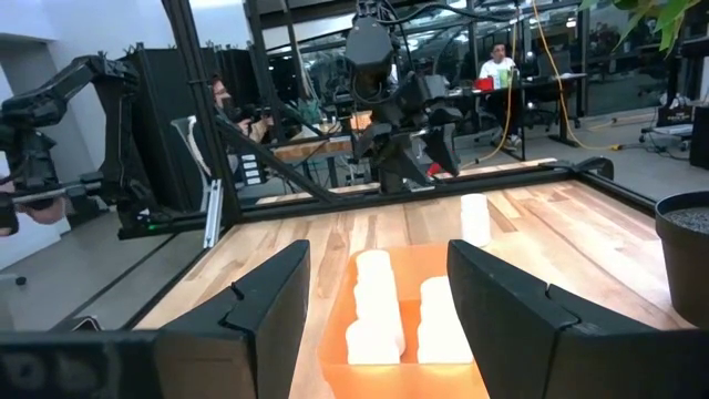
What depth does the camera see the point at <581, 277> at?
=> 41.1 cm.
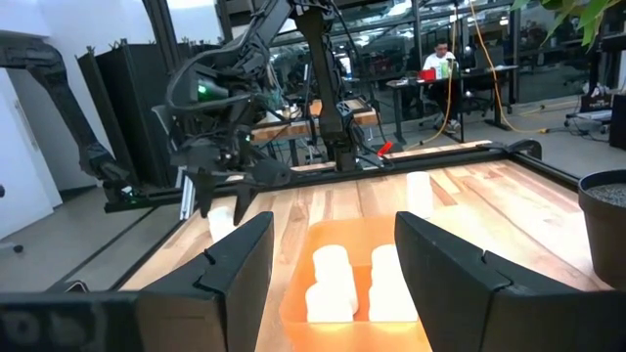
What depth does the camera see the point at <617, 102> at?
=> 276.2 cm.
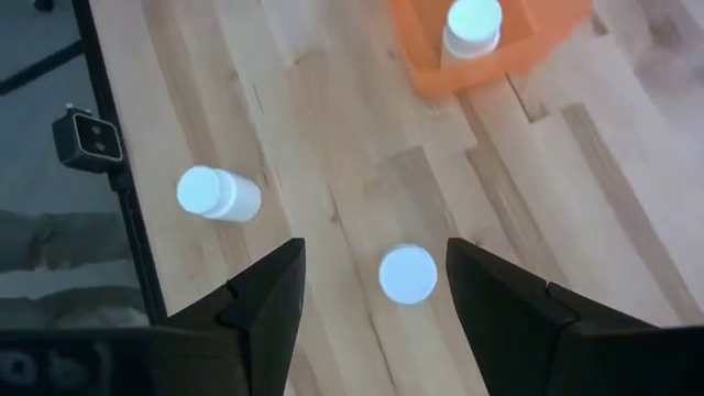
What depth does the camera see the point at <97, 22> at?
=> 39.6 cm.
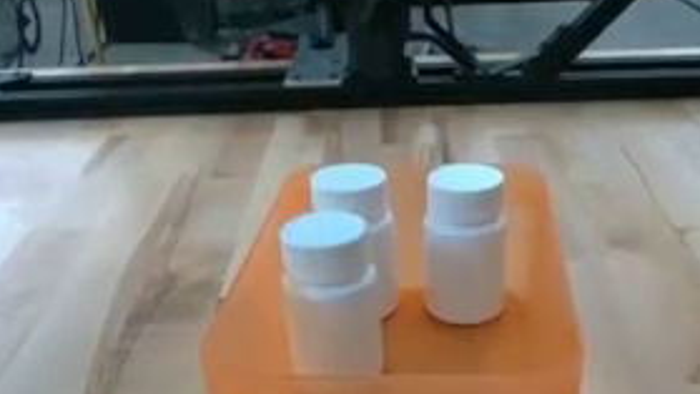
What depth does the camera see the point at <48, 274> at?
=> 48.7 cm.
